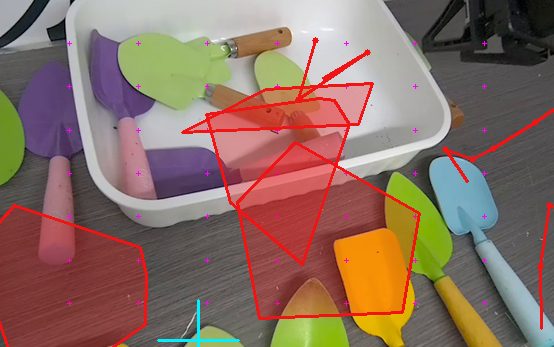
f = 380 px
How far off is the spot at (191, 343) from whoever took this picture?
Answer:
11.9 inches
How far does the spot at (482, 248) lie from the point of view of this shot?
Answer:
16.1 inches
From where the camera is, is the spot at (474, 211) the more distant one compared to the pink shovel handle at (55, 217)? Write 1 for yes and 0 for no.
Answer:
1
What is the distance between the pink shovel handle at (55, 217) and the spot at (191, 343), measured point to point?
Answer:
5.9 inches
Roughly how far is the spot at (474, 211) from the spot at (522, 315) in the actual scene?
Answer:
4.4 inches
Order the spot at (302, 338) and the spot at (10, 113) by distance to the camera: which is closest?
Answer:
the spot at (302, 338)
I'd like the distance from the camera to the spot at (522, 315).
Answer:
14.4 inches
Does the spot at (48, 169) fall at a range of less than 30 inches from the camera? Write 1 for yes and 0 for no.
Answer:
1
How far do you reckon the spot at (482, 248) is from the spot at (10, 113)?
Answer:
19.6 inches
